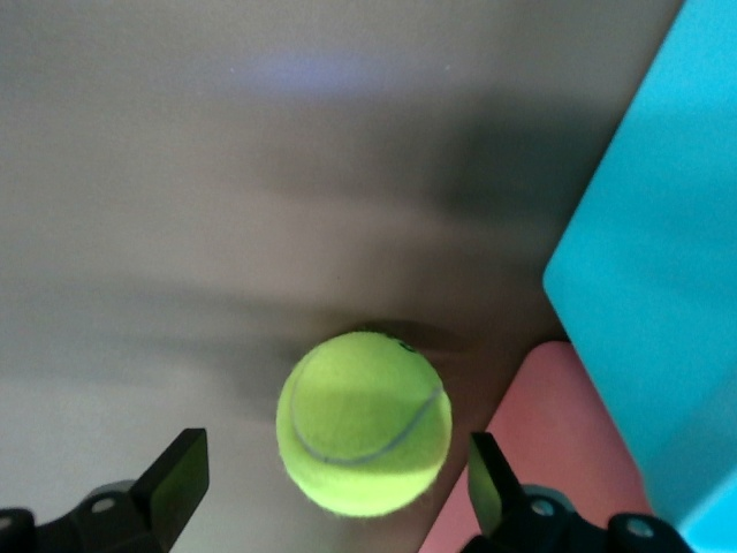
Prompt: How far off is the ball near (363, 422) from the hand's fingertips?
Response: It measures 0.023 meters.

